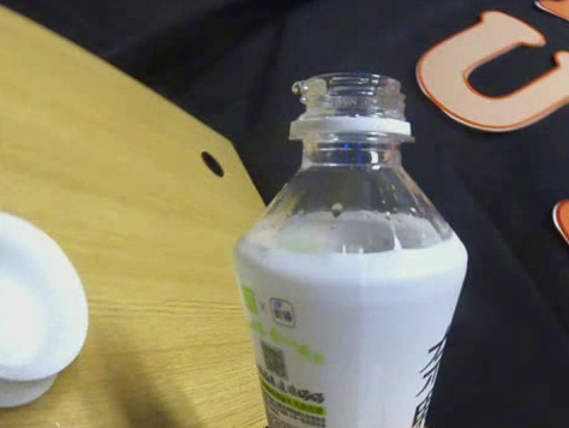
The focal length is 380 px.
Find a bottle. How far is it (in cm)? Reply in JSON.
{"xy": [352, 254], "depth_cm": 8.1}
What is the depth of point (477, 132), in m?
0.544
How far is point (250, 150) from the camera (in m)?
0.697
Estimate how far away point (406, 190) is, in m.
0.095
